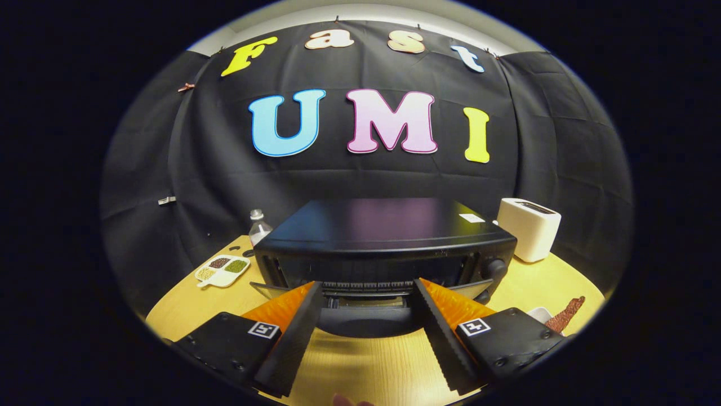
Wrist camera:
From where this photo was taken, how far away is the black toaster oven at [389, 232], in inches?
Roughly 8.5 inches.
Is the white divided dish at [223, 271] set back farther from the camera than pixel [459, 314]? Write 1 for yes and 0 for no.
1
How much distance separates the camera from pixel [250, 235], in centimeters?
Roughly 34.2 centimeters.
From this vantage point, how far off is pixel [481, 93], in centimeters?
Roughly 60.7 centimeters.
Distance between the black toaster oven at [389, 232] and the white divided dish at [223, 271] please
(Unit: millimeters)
Roughly 458 millimeters.
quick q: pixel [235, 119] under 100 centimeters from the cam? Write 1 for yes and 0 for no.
1
